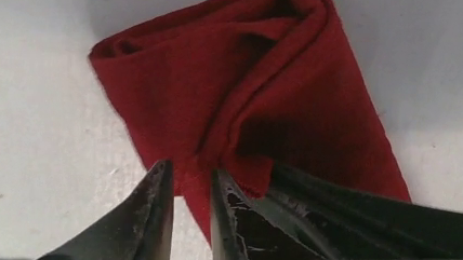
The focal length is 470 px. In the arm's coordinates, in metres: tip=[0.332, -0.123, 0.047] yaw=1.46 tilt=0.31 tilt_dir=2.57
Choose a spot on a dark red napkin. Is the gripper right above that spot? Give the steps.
Dark red napkin: pixel (230, 79)
Spot straight below the gripper: (182, 146)
Offset right in the image ≈ 0.017 m
Offset up in the image ≈ 0.023 m
Image right, in the arm's axes = (cos(yaw), sin(yaw)) = (cos(1.46), sin(1.46)) = (0.111, 0.994)
Image up, in the arm's axes = (-sin(yaw), cos(yaw)) = (-0.994, 0.111)
Move = offset right × image right + offset up × image up = 0.017 × (0.111, 0.994) + 0.023 × (-0.994, 0.111) = (-0.021, 0.019) m
Goal = tip + move = (0.332, -0.123) + (-0.021, 0.019) = (0.311, -0.104) m
Length of the move = √((-0.021)² + 0.019²) = 0.028 m
Lined up (within 0.02 m)? 0.028 ≥ 0.02, so no
